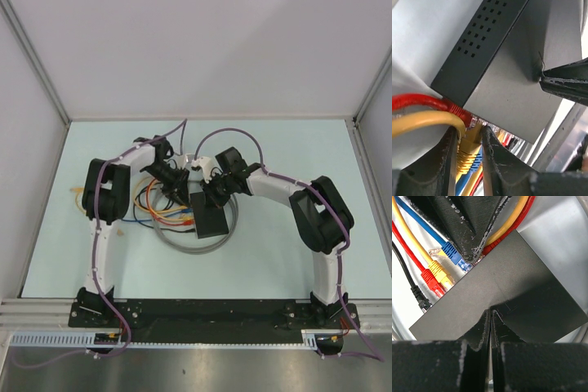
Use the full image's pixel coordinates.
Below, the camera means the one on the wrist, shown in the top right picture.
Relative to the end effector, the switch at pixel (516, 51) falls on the right.
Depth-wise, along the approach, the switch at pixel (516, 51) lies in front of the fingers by 16 millimeters.
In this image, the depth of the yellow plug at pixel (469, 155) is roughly 140 millimeters.
